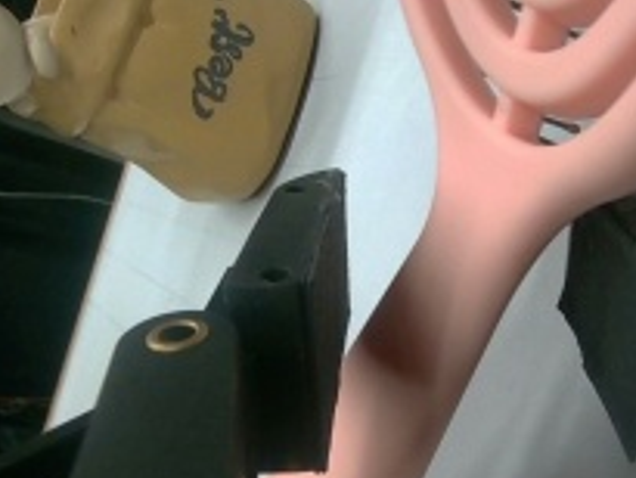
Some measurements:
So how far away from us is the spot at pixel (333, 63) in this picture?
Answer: 23 cm.
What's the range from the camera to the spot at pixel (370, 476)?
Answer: 9 cm.
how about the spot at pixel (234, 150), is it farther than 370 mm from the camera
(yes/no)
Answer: No.
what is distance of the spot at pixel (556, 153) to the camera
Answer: 6 cm.
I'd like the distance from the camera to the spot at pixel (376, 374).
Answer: 9 cm.
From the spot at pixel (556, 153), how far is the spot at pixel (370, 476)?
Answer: 5 cm.
